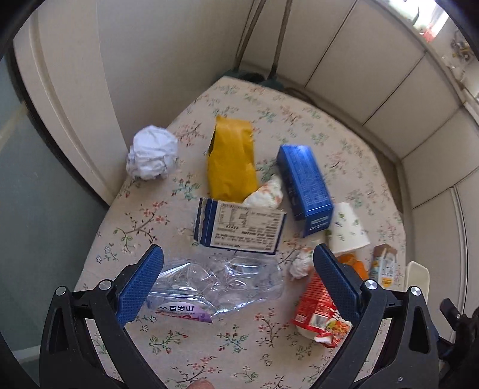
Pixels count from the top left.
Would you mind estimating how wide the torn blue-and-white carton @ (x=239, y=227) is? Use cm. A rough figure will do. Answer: 5 centimeters
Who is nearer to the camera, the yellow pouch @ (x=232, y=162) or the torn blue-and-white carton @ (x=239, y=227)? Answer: the torn blue-and-white carton
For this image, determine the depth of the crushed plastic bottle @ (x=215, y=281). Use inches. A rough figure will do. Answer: 7 inches
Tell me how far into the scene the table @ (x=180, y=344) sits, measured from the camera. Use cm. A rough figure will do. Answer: 16 centimeters
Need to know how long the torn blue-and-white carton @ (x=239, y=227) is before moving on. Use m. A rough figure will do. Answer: 0.11 meters
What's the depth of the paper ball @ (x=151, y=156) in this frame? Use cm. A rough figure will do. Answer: 19 centimeters
